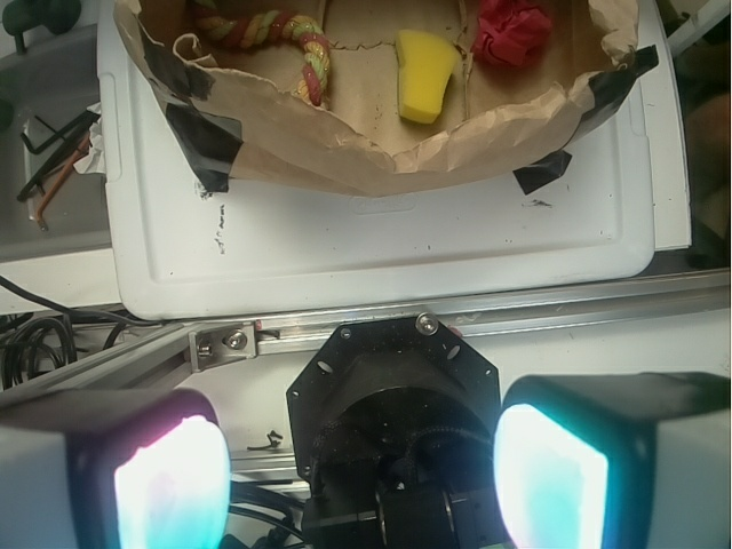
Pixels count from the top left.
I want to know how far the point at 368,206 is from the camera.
27.1 cm
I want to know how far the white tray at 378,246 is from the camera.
27.0 cm
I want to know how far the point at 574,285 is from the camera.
26.7 cm
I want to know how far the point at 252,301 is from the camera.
27.4 cm
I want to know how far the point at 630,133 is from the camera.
26.1 cm
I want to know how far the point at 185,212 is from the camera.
27.8 cm
